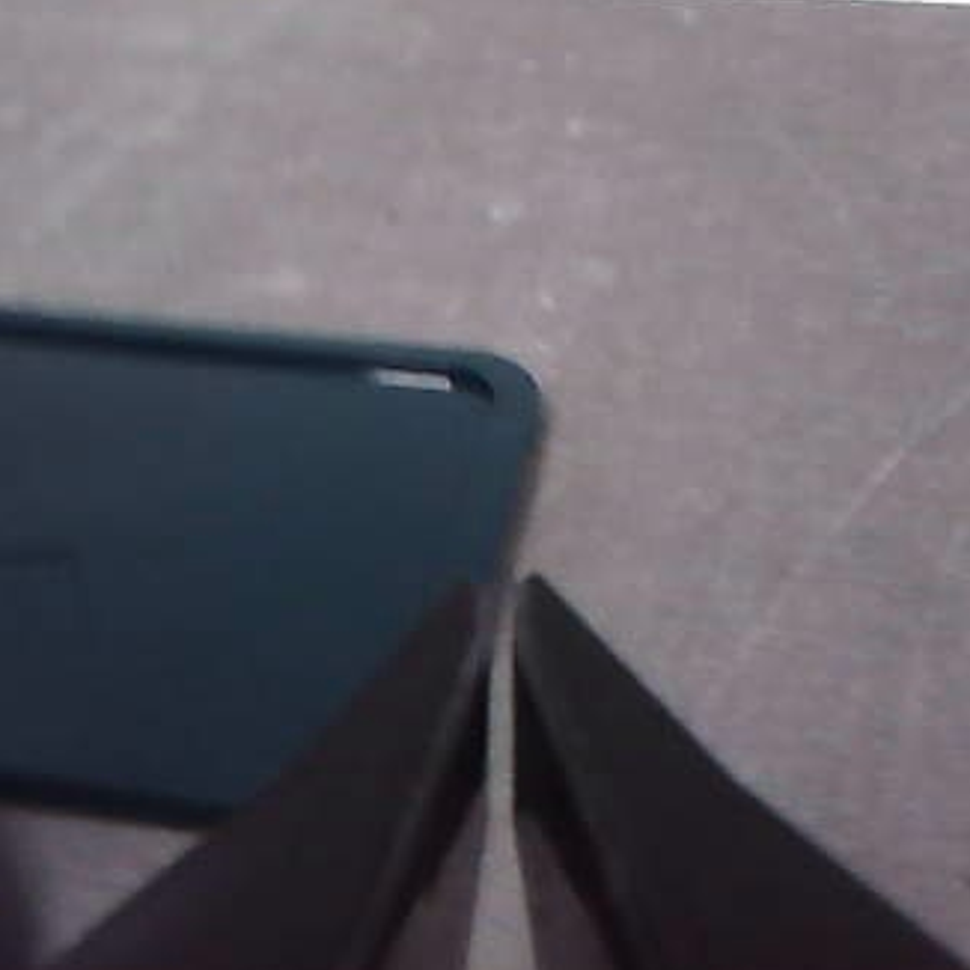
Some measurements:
Is the fingertip distance to the flat black tray at (87,569) shorter than 500 mm?
A) Yes B) No
-> A
